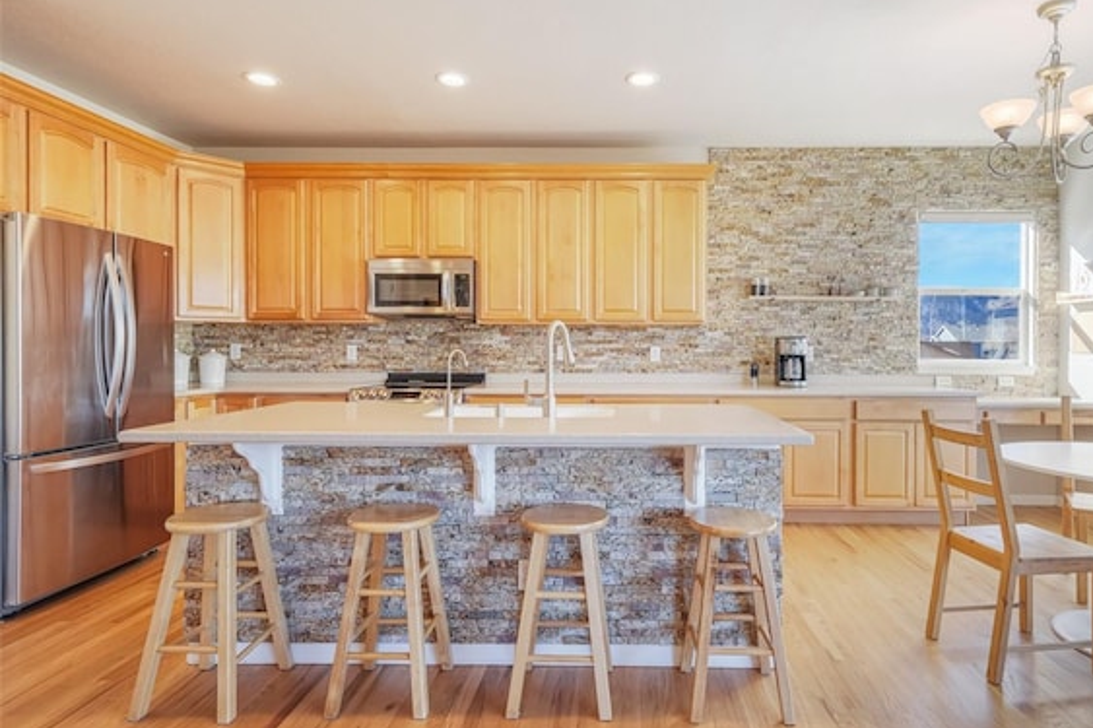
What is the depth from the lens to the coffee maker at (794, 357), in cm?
426.6
